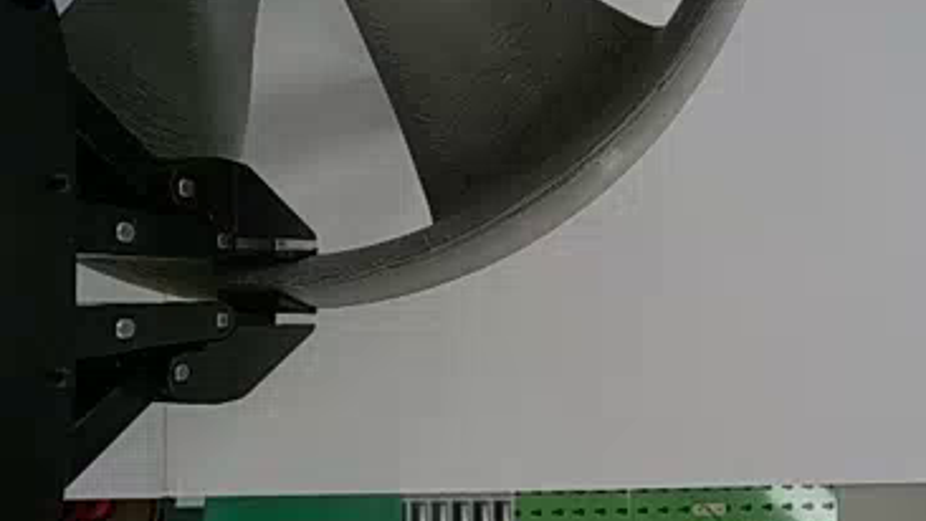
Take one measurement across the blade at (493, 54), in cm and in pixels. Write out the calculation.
True size: about 6.8 cm
Edge pixels: (391, 97), (608, 8)
Size in the image = sqrt((608 - 391)^2 + (97 - 8)^2) = 235 px
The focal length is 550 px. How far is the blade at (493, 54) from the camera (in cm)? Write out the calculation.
Depth = focal length * true size / size in the image = 550 * 6.8 / 235 = 15.9 cm
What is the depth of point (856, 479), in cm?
40.5
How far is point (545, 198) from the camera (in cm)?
13.3
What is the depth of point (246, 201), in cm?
12.7
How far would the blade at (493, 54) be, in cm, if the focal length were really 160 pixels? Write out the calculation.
Depth = focal length * true size / size in the image = 160 * 6.8 / 235 = 4.6 cm
